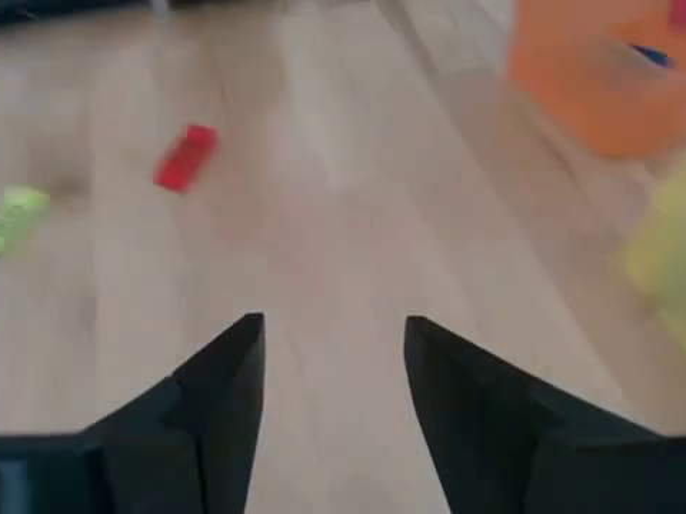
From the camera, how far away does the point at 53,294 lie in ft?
0.77

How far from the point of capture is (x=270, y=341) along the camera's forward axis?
0.23 metres

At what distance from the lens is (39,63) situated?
331 millimetres

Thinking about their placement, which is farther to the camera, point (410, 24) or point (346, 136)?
point (410, 24)

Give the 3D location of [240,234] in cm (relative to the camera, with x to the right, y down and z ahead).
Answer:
(-5.8, -1.3, 26.0)

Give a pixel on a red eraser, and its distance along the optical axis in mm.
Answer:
(185, 157), 286 mm

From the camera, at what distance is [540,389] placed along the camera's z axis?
7.1 centimetres

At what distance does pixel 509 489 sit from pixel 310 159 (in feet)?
0.81

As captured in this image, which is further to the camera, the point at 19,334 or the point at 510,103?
the point at 510,103

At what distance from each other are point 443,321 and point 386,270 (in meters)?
0.04

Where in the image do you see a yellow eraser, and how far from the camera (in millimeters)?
[6, 222], 255 millimeters

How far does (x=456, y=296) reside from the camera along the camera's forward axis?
0.25 metres

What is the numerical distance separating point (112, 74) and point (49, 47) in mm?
68

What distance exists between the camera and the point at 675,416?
0.723ft

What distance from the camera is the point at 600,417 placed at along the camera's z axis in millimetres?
64

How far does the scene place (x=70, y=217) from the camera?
261mm

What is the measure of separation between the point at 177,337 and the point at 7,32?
318 millimetres

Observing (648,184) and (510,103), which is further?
(510,103)

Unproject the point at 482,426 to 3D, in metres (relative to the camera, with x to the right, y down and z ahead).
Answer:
(0.021, 0.026, 0.073)
